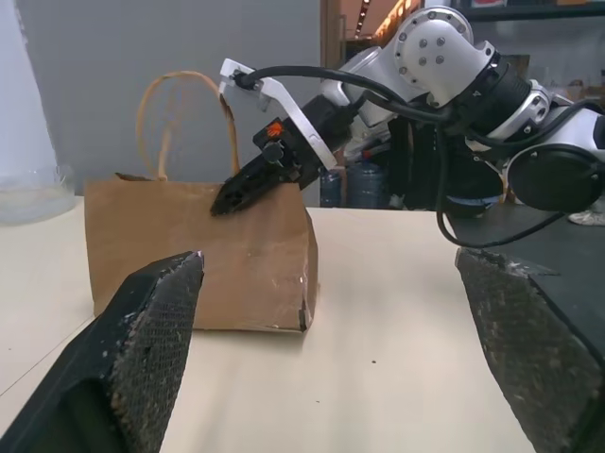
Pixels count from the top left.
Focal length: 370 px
Q: Please tell me the depth of the surface at (92,201) as seen from the camera.
Options: 31.0 cm | 15.5 cm
A: 31.0 cm
Q: Compute the depth of the surface at (471,96) in camera coordinates.
Options: 39.4 cm | 26.7 cm
A: 26.7 cm
Q: Compared with the surface at (205,188), is the surface at (526,421) closer to the camera?
Options: Yes | No
A: Yes
